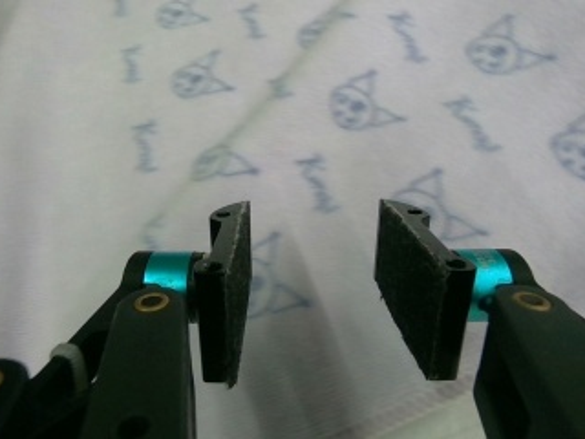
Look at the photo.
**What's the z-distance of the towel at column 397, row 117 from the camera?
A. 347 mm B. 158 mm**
B

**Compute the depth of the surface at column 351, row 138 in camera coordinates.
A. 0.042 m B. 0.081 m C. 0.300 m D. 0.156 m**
D

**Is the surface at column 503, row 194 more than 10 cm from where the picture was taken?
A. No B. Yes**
B

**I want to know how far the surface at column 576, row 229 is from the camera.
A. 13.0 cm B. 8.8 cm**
A

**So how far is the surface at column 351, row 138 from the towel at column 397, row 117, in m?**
0.020 m.

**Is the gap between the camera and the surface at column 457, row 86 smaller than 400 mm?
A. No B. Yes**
B

